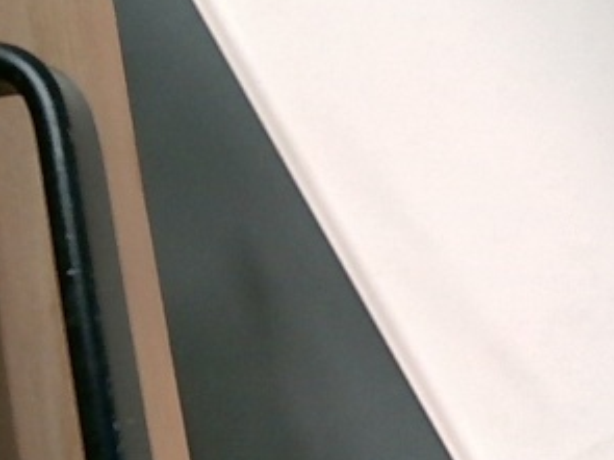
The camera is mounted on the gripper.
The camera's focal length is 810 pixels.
1. The handle at (82, 309) and the point at (579, 350): how much farther off is the second one in cm?
23.6 cm.
2. The point at (452, 69) from the handle at (82, 309), distance in cm?
30.6 cm.
3. please estimate depth for the point at (452, 69)
I need it in cm.
41.1 cm.
4. From where the camera is, is the point at (98, 211) the more distant one compared to the point at (538, 273)? Yes or no?
No.
5. Depth-wise, which is further back, the point at (433, 257) or the point at (109, 161)?
The point at (433, 257).
6. Looking at this photo, what's the depth of the point at (365, 184) in cm?
41.7 cm.
